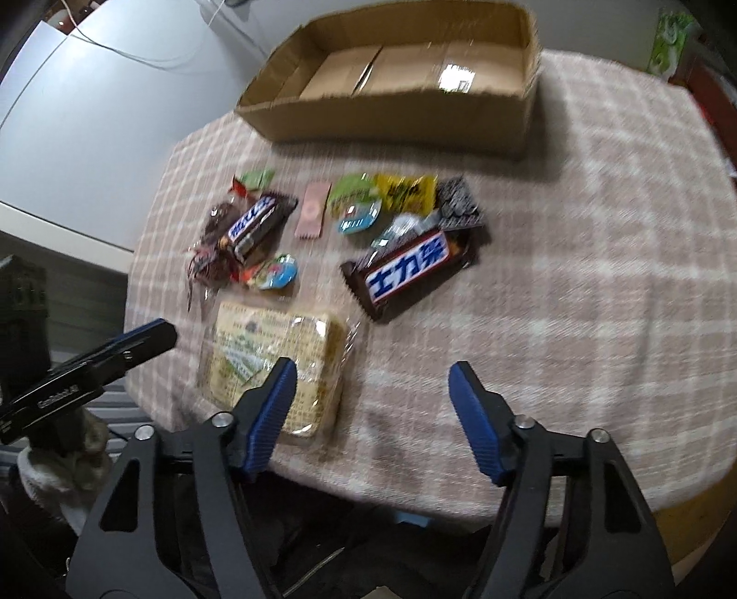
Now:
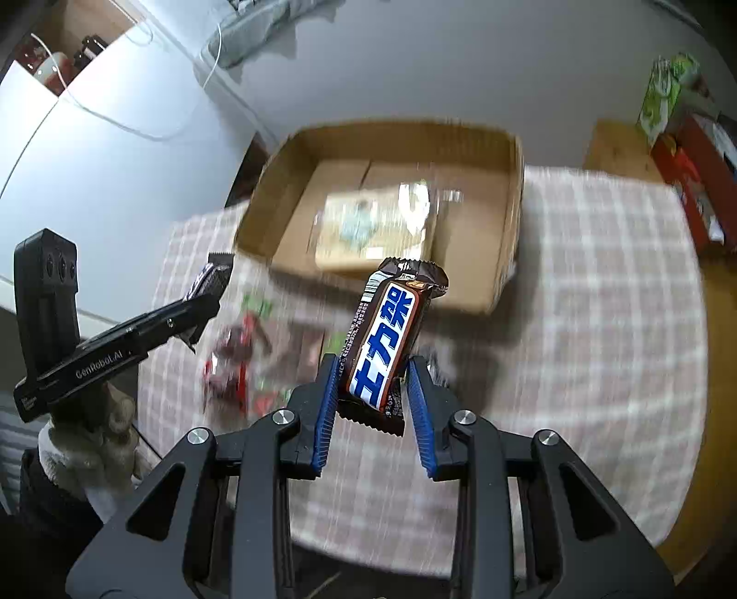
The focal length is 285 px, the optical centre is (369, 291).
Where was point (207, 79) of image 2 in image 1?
[213, 17]
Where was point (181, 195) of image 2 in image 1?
[185, 119]
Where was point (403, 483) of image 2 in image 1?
[433, 362]
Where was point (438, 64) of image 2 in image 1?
out of view
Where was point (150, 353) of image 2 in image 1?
[140, 268]
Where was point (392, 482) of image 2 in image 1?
[418, 362]
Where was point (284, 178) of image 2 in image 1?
[294, 60]
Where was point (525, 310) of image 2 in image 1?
[559, 150]
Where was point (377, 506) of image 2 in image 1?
[395, 403]
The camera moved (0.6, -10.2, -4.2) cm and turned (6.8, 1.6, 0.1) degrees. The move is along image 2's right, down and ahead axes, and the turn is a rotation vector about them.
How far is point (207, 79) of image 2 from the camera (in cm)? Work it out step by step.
Same point in image 1: (213, 17)
Lens distortion: too large to triangulate
Depth: about 47.9 cm
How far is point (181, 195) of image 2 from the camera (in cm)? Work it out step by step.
Same point in image 1: (185, 119)
Lens distortion: too large to triangulate
Depth: about 49.7 cm
